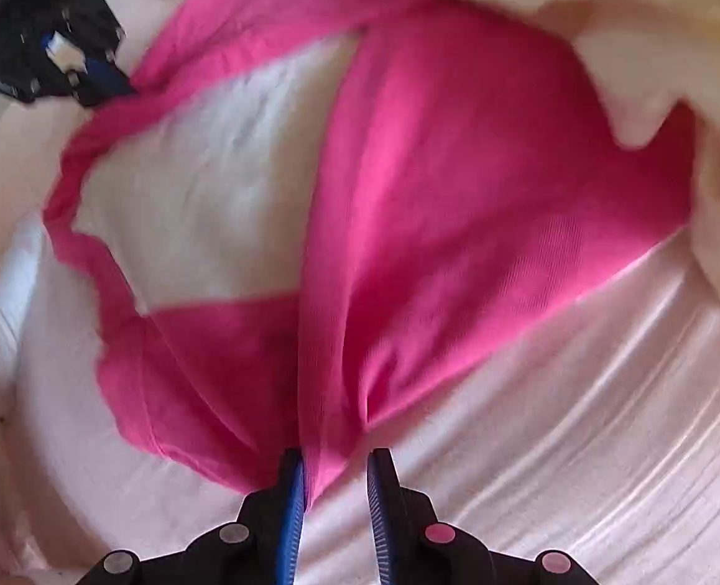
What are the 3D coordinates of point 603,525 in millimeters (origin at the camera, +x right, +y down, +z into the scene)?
(84, 73, 91)

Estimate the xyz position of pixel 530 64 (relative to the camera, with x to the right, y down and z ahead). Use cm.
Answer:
(7.3, -10.2, 13.3)

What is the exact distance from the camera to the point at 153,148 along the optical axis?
19.0 cm

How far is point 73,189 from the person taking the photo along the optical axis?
20.6cm

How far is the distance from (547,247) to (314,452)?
10.3cm

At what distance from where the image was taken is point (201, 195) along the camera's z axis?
0.172m

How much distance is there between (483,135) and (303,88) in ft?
0.295

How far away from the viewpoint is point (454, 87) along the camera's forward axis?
14.0 centimetres

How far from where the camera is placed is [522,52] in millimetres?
135

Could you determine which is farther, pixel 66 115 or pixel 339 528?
pixel 66 115

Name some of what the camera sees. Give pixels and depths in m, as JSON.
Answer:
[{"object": "pink bed sheet", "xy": [618, 426], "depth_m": 0.097}]

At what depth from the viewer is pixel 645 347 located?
10.2cm

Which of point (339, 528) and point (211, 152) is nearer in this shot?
point (339, 528)

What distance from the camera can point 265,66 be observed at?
0.179 m

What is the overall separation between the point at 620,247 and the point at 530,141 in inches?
2.01

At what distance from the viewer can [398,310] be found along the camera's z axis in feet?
0.418

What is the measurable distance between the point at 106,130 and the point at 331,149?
0.179 meters

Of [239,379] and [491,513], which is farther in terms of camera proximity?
[239,379]
